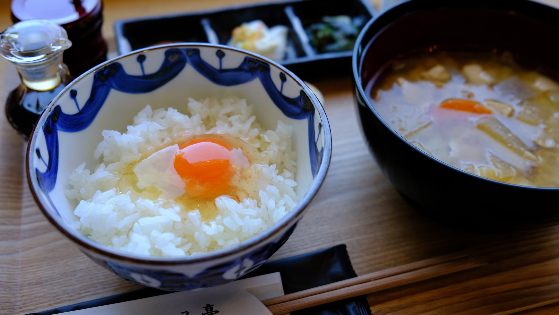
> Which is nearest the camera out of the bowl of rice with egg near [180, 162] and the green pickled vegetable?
The bowl of rice with egg
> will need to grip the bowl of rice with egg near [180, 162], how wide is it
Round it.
14 centimetres
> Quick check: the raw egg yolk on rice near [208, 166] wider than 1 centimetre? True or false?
True
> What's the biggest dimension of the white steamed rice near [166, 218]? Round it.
9 centimetres
